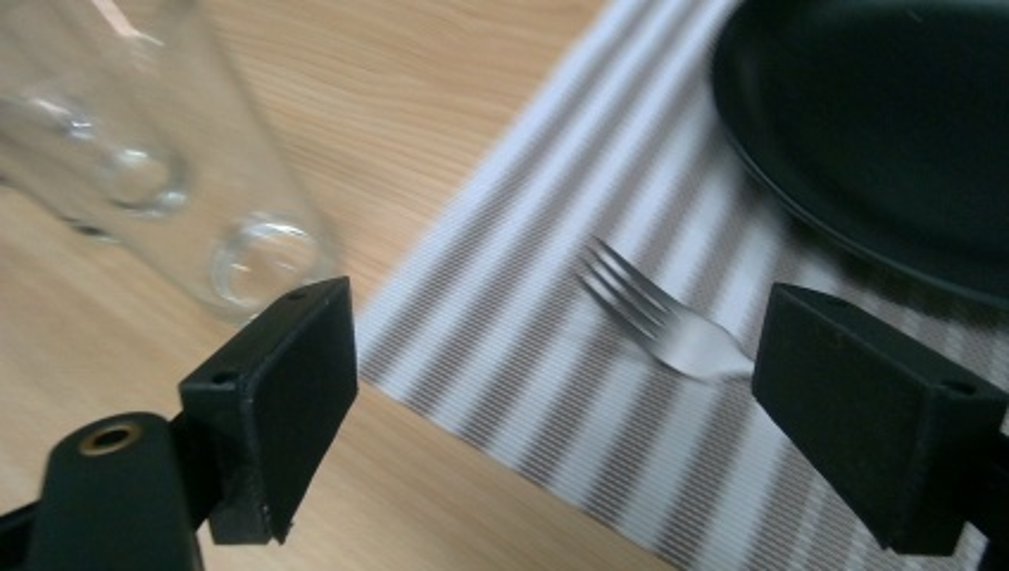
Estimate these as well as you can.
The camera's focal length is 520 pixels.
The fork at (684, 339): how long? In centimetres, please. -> 6.8 centimetres, roughly.
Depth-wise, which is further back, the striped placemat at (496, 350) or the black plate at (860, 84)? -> The black plate is the more distant one.
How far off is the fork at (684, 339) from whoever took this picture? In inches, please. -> Roughly 7.1 inches.
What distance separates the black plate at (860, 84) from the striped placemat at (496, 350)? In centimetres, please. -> It's about 21.1 centimetres.
